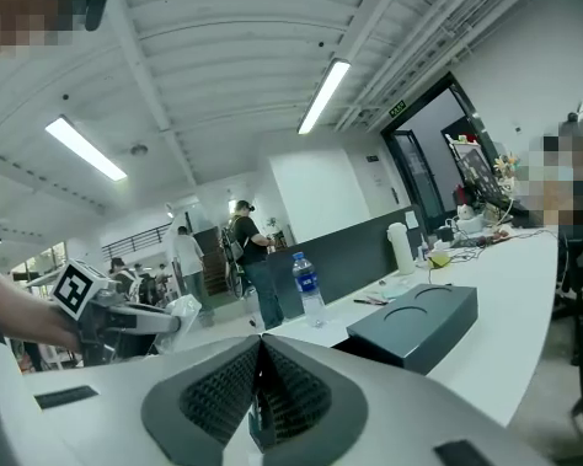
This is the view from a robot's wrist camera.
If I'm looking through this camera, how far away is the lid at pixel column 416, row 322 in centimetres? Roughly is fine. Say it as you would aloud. twenty-eight centimetres
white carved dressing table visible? no
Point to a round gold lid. round gold lid not found
